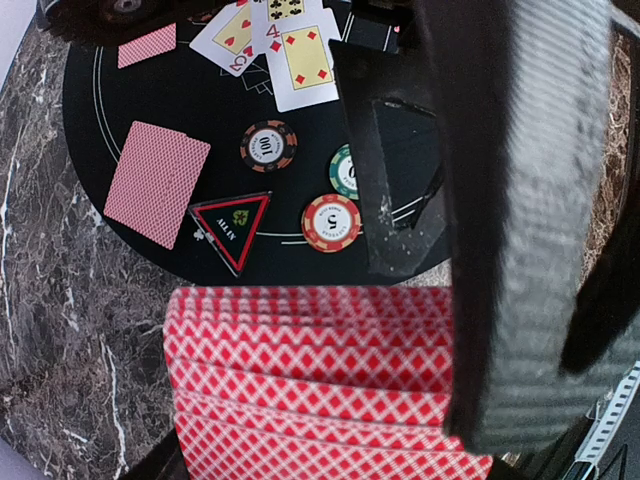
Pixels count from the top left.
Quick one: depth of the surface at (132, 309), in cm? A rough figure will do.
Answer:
about 27 centimeters
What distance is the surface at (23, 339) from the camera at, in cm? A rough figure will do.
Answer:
about 29 centimeters
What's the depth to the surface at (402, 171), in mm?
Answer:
about 248 millimeters
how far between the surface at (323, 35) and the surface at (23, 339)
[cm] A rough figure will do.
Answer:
about 45 centimeters
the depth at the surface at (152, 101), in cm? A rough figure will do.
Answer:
about 26 centimeters
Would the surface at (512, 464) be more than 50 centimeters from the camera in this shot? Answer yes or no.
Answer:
no
